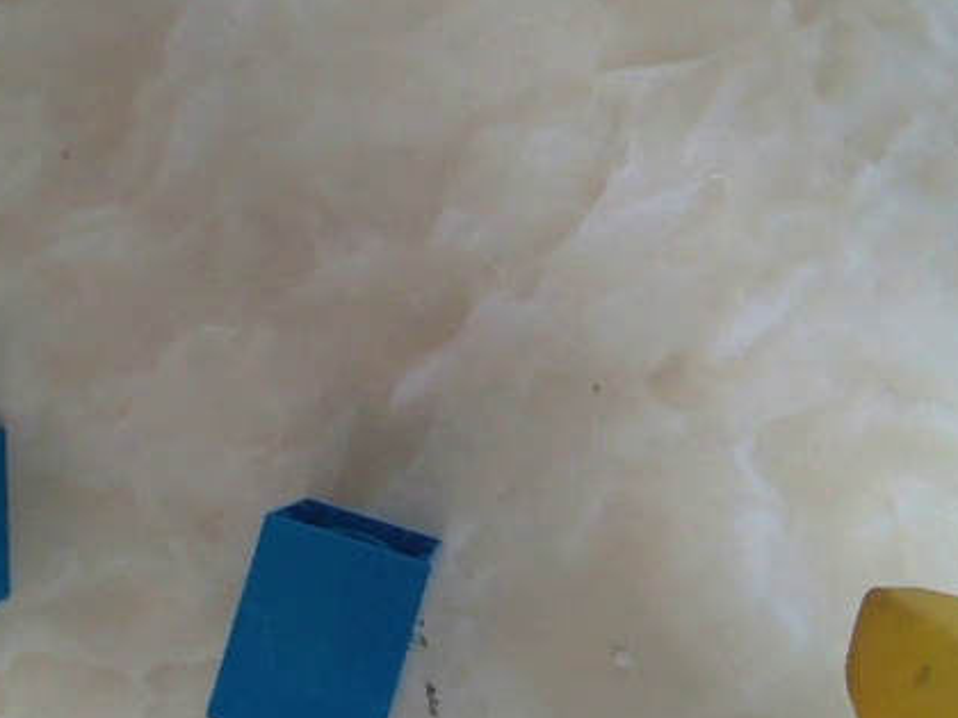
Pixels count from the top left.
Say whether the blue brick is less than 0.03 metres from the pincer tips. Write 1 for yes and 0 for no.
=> 0
